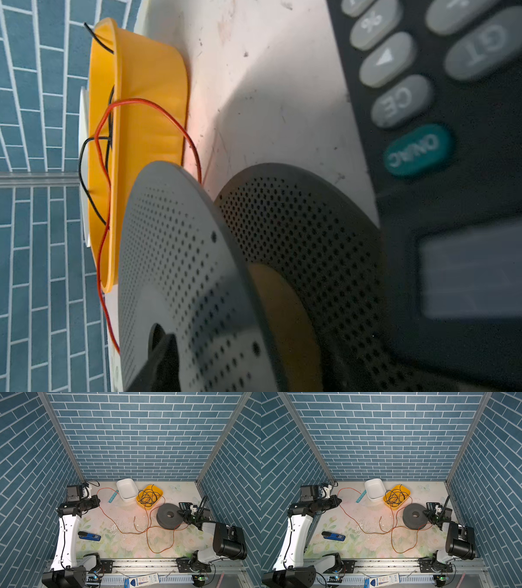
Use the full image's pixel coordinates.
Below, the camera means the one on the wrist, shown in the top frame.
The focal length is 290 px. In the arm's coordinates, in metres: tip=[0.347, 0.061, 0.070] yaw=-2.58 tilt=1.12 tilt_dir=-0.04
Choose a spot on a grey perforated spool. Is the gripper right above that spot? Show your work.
Grey perforated spool: pixel (183, 269)
Spot straight below the gripper: (243, 347)
Offset right in the image ≈ -0.020 m
Offset up in the image ≈ 0.021 m
Image right, in the arm's axes = (cos(yaw), sin(yaw)) = (cos(-2.58), sin(-2.58)) = (-0.846, -0.533)
Image up, in the arm's axes = (-sin(yaw), cos(yaw)) = (0.533, -0.846)
Move = offset right × image right + offset up × image up = -0.020 × (-0.846, -0.533) + 0.021 × (0.533, -0.846) = (0.028, -0.007) m
New position = tip + move = (0.347, 0.061) + (0.028, -0.007) = (0.375, 0.054) m
Distance to move = √(0.028² + (-0.007)²) = 0.029 m
Lined up (within 0.02 m)? 0.029 ≥ 0.02, so no
